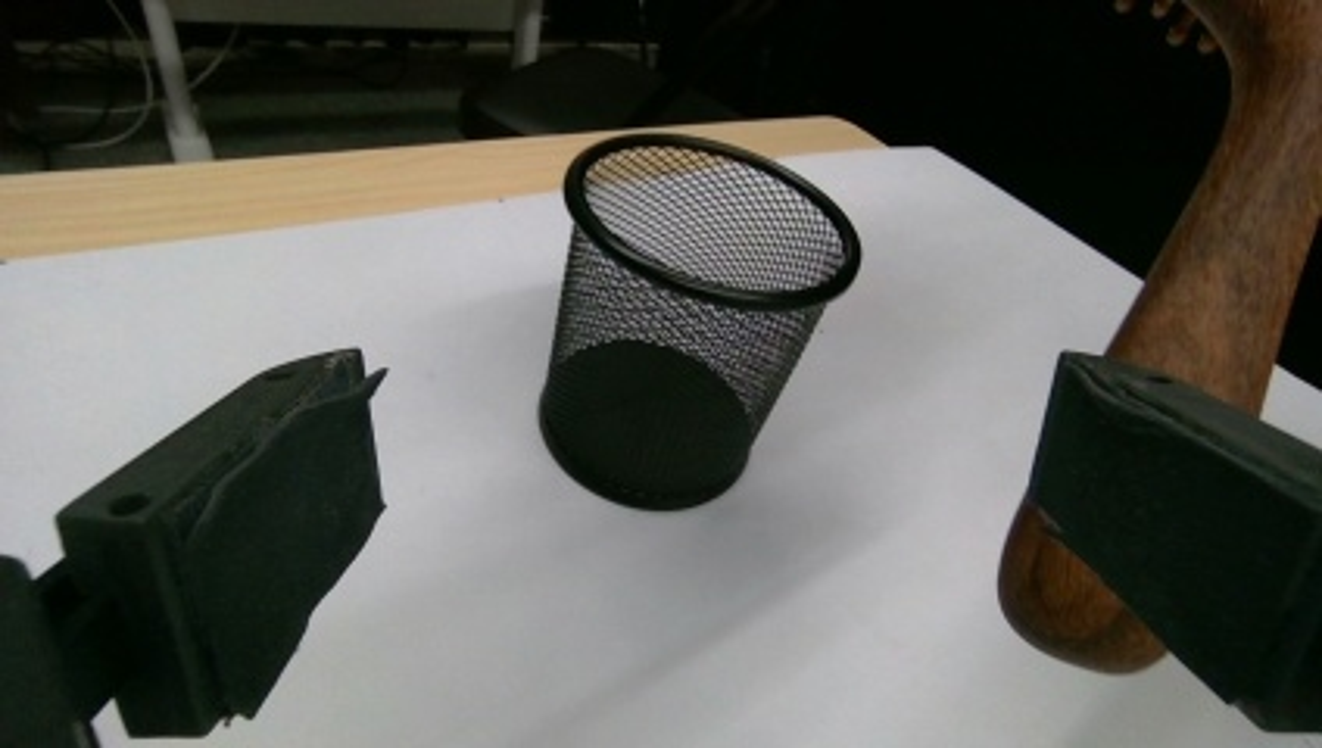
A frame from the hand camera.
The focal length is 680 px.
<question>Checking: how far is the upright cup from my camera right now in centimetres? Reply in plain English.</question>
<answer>Along the camera's viewing axis, the upright cup is 18.2cm out.</answer>
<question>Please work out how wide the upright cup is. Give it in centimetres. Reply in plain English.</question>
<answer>The estimated width of the upright cup is 7.7cm.</answer>
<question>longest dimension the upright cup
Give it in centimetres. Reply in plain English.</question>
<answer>Measured end to end, the upright cup is approximately 12.7cm.</answer>
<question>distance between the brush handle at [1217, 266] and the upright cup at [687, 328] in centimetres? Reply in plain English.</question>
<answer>The Euclidean distance from the brush handle to the upright cup measures 11.1cm.</answer>
